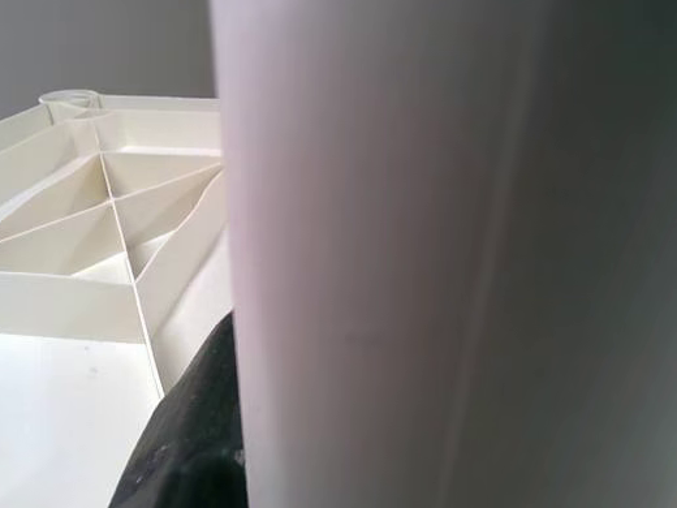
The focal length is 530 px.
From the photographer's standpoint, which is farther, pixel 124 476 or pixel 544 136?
pixel 124 476

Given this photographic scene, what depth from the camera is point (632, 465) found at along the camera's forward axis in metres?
0.061

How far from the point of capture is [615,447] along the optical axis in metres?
0.060

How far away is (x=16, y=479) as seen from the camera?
0.193m

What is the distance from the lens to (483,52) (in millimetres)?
43

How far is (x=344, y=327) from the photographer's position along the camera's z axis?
0.183 ft

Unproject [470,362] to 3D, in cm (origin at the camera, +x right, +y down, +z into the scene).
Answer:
(1.4, 1.1, 5.4)

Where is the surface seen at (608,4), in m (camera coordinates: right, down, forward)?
(0.022, -0.020, 0.041)

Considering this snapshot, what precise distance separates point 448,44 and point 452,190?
13mm

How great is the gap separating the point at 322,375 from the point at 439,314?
1.6 cm

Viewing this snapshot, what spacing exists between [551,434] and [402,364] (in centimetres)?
1.9

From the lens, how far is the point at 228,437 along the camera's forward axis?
0.066 meters

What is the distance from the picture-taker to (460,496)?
0.202 feet

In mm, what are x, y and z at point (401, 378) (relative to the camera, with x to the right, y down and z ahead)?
(7, 13, 56)

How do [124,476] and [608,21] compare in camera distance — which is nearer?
[608,21]

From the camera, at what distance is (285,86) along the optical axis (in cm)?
5.1

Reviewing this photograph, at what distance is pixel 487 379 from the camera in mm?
54

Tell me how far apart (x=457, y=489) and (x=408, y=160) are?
0.039 metres
